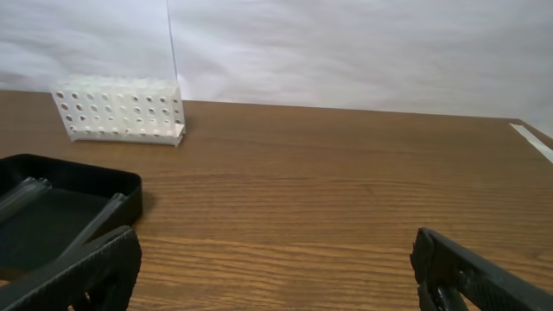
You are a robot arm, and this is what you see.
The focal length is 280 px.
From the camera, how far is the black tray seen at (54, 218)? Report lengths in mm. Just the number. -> 318
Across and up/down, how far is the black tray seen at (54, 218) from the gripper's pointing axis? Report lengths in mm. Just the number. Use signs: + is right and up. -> -253, -138
